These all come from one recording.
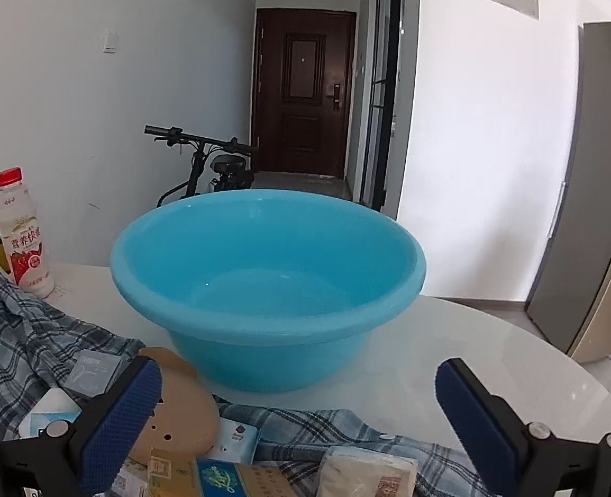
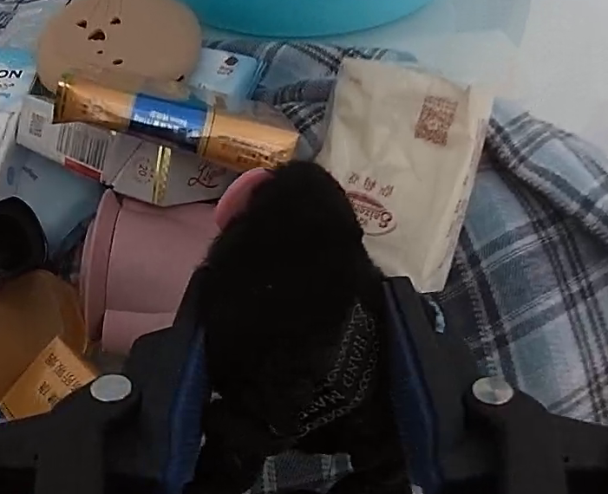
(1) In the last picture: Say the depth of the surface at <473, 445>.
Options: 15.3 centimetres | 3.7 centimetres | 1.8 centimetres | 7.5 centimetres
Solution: 7.5 centimetres
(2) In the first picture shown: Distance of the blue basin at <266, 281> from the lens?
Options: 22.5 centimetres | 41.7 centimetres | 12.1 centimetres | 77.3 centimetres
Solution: 41.7 centimetres
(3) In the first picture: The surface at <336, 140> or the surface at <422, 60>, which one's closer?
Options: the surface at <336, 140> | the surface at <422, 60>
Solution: the surface at <422, 60>
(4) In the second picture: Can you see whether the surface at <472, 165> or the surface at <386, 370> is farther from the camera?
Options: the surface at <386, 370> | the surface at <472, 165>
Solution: the surface at <472, 165>
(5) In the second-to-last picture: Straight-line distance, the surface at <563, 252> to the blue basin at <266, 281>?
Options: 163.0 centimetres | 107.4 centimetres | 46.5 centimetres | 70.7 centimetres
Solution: 163.0 centimetres
